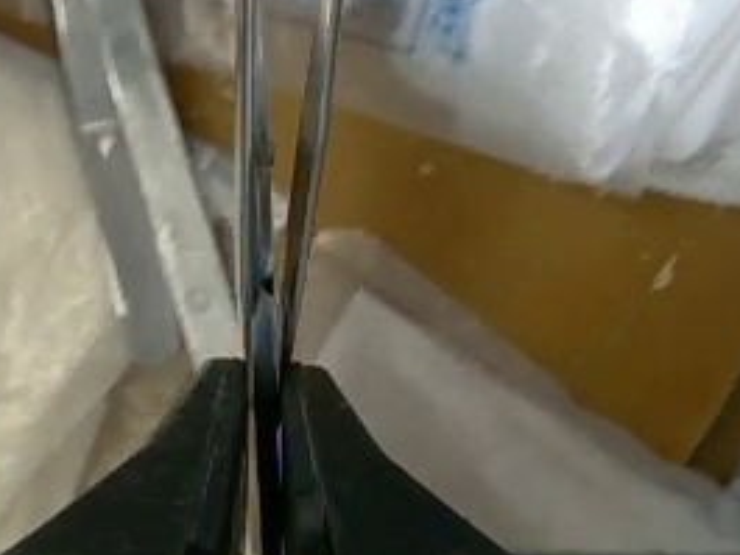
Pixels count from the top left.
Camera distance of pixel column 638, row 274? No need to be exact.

17 cm

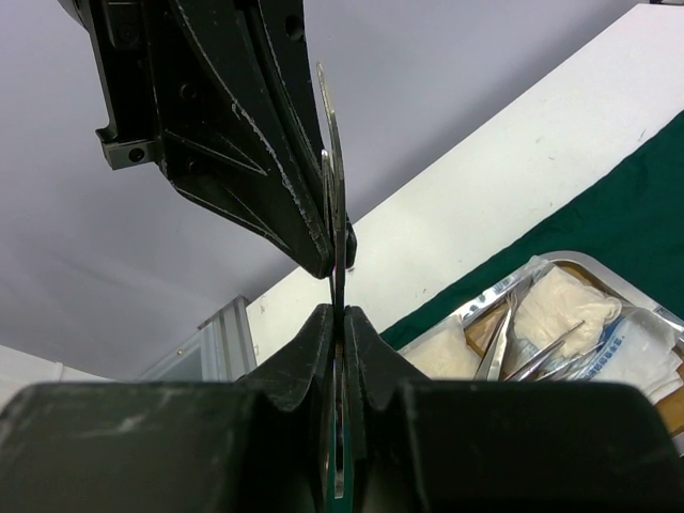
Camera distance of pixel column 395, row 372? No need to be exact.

8 cm

